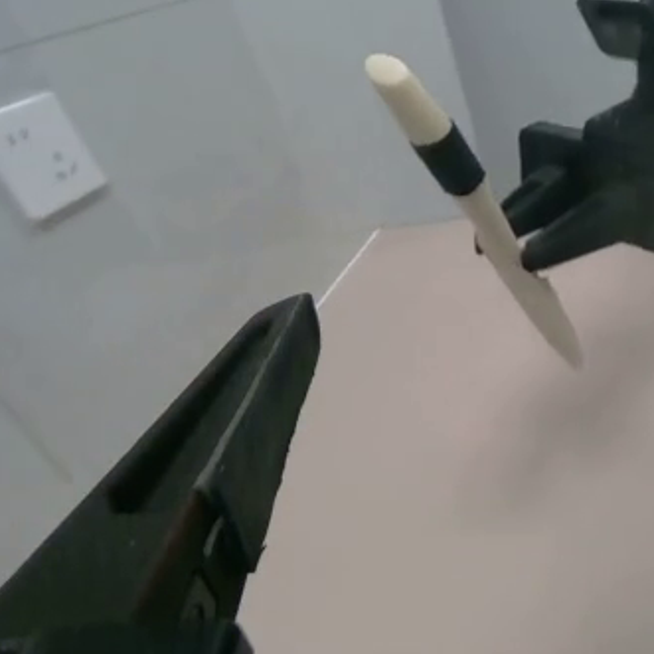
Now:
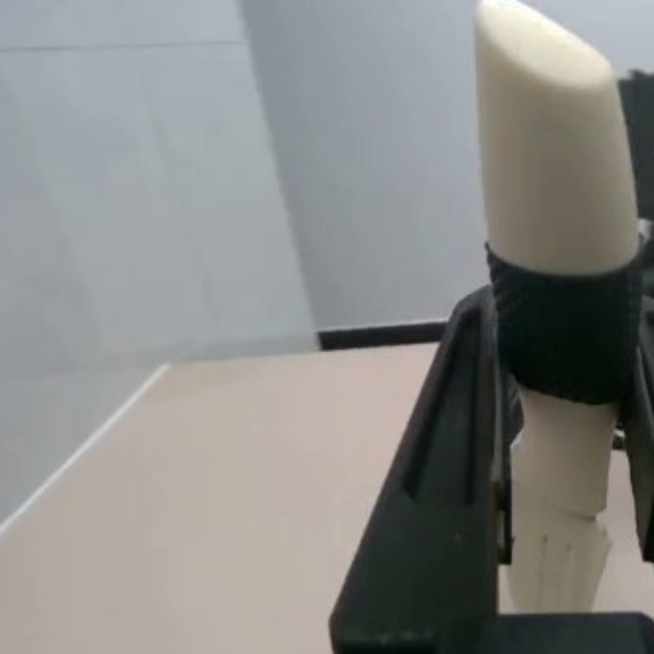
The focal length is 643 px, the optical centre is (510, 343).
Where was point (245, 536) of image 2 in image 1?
[454, 351]
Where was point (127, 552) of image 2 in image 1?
[375, 361]
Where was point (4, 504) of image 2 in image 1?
hidden
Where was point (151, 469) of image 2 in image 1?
[383, 308]
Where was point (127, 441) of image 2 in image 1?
[364, 290]
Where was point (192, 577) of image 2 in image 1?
[420, 376]
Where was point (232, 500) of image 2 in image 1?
[443, 328]
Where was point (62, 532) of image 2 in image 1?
[331, 349]
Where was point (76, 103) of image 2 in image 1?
[303, 21]
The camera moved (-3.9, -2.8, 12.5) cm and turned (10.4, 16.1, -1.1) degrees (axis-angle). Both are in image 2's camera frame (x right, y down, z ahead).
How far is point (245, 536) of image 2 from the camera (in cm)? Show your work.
In image 1: (454, 351)
Lens distortion: small
With the camera's turn undone = (454, 351) rotated by (-10.4, -16.1, 1.1) degrees = (257, 472)
Disparity in y = 472 - 536 = -64 px
Pixels from centre = 472 - 343 = 129 px
Depth = (focal length * move down - pixels from centre * move ahead) / disparity = (643 * (-2.8) - 129 * 12.5) / (-64) = (-1800.4 - 1612.5) / (-64) = -3412.9 / (-64) = 53.3 cm
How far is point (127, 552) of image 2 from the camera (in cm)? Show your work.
In image 1: (375, 361)
Lens distortion: small
With the camera's turn undone = (375, 361) rotated by (-10.4, -16.1, 1.1) degrees = (161, 484)
Disparity in y = 484 - 552 = -68 px
Pixels from centre = 484 - 343 = 141 px
Depth = (focal length * move down - pixels from centre * move ahead) / disparity = (643 * (-2.8) - 141 * 12.5) / (-68) = (-1800.4 - 1762.5) / (-68) = -3562.9 / (-68) = 52.4 cm
